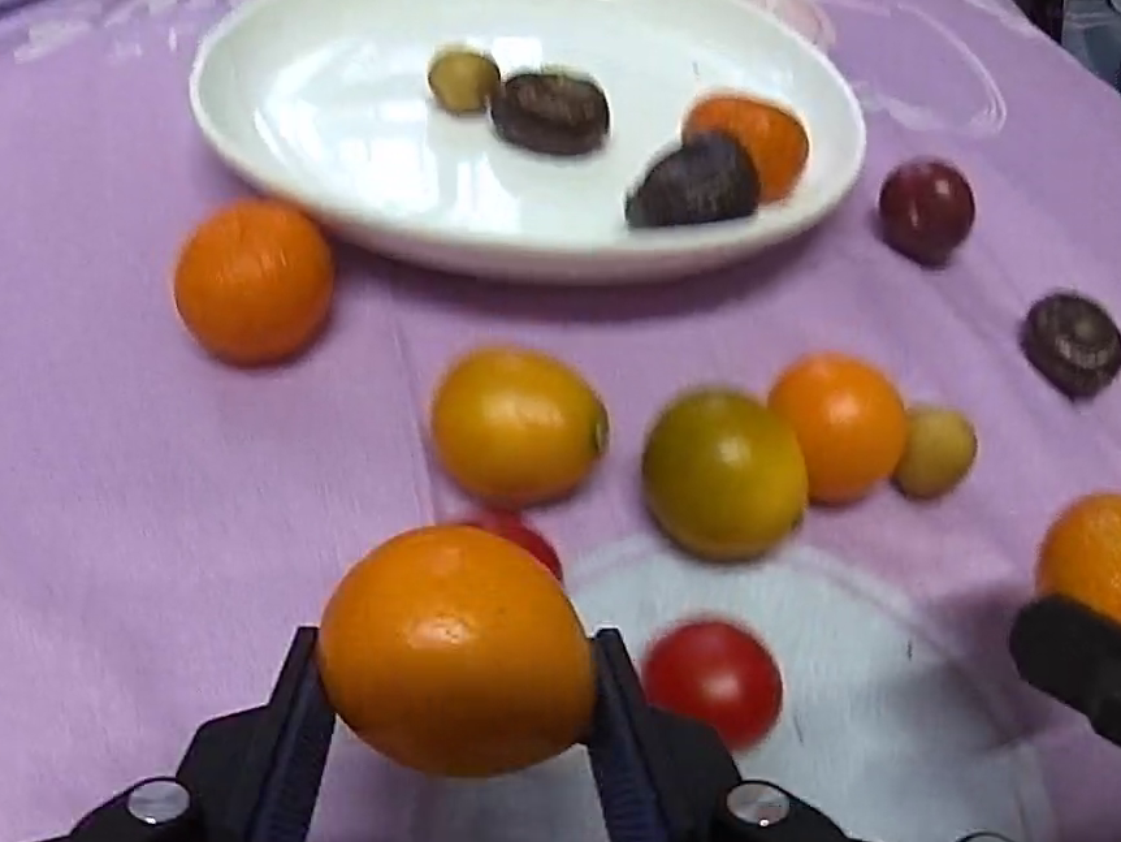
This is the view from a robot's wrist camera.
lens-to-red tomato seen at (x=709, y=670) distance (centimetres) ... 14.8
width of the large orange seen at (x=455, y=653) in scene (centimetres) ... 3.5
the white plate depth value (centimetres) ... 29.7
